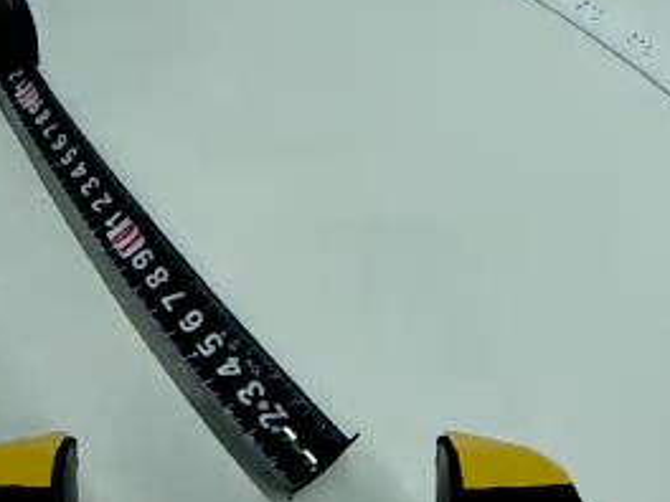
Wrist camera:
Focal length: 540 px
> is the spot at pixel (661, 97) further away than 520 mm from cam
Yes or no?
no
> is the spot at pixel (214, 290) further away than 500 mm from cam
Yes or no?
no
> is the spot at pixel (440, 26) further away than 200 mm from cam
Yes or no?
yes
> is the spot at pixel (72, 19) further away than 600 mm from cam
Yes or no?
no
> is the spot at pixel (381, 457) further away than 100 mm from cam
Yes or no?
yes
> is the spot at pixel (389, 419) further away than 230 mm from cam
Yes or no?
no
> Judge whether the spot at pixel (336, 335) lies more than 280 mm away from the camera. Yes or no?
no
> Distance of the spot at pixel (389, 419) relative to the spot at pixel (336, 335)? Tell me briefly.
Close to 34 mm.
